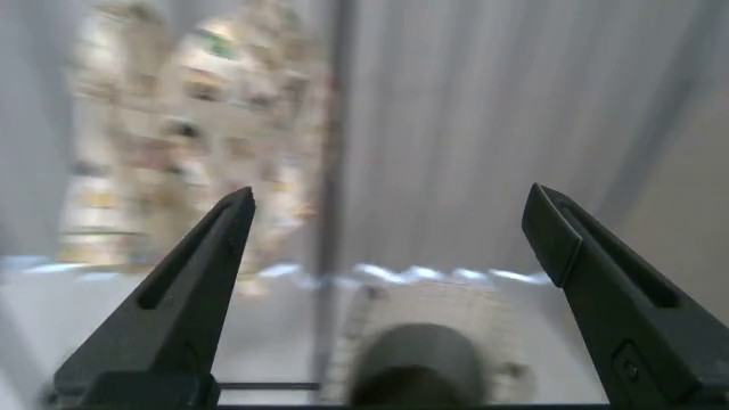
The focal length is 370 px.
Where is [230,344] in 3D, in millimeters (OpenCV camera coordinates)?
(-427, 452, 1180)

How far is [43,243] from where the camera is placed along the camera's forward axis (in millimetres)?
1282

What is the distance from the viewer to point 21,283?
1234 millimetres

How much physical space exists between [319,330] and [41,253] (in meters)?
1.044

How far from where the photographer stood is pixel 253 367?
3.704 ft

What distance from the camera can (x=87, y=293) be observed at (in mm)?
1253

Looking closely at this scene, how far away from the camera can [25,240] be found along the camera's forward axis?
4.181 ft

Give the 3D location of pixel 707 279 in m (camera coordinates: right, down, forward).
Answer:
(0.900, 0.195, 0.940)

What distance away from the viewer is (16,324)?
111.9 cm

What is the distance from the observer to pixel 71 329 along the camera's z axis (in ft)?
3.714

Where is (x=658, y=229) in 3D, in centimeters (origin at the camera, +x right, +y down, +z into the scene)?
(87.5, 7.2, 106.7)

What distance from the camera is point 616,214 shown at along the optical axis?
1205 millimetres

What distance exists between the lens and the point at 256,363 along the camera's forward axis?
44.82 inches

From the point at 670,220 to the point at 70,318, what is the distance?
6.107ft
